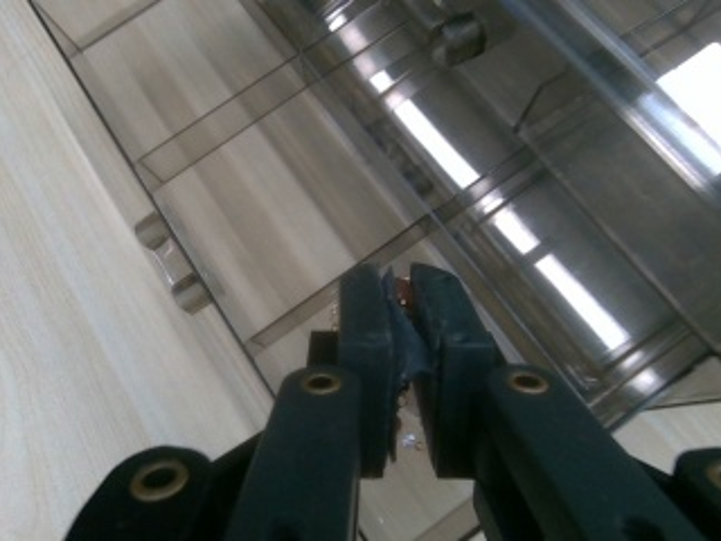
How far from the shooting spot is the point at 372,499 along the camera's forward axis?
6.57 inches

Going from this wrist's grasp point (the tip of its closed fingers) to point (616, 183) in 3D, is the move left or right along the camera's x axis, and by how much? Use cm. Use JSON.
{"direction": "right", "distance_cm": 5.2}

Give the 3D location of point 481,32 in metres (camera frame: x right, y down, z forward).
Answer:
(0.029, -0.058, 0.119)

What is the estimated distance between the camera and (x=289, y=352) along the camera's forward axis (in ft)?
0.597

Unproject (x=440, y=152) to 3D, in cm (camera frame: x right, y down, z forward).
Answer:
(3.4, -5.1, 21.1)

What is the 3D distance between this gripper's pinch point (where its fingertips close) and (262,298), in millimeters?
88

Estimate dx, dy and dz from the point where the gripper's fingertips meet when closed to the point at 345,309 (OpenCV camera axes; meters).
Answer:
(-0.009, 0.001, -0.024)

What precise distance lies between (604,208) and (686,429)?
0.366ft

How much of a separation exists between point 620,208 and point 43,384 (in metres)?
0.194

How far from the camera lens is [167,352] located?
180 millimetres

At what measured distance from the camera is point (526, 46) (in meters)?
0.111

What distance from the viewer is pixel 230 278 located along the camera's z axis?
0.191 meters

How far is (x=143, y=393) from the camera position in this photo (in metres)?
0.175

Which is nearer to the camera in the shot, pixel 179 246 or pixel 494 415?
pixel 494 415

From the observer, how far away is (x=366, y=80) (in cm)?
22.2

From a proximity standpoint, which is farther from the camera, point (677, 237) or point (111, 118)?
point (111, 118)

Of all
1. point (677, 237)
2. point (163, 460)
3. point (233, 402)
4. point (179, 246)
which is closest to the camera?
point (163, 460)

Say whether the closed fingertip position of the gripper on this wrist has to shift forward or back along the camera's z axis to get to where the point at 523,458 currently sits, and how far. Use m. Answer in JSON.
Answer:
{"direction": "back", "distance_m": 0.054}

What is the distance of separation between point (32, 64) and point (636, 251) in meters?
0.256

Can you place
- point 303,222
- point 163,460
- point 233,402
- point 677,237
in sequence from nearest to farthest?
point 163,460
point 677,237
point 233,402
point 303,222

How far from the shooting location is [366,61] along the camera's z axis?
0.737ft

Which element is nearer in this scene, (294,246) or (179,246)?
(179,246)

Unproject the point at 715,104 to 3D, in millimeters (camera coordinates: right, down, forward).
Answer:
(162, -76, 227)

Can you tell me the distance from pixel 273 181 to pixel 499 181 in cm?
9.5

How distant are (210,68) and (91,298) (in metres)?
0.115

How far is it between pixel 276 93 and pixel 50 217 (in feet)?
0.355

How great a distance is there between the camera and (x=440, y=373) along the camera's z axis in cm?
7.8
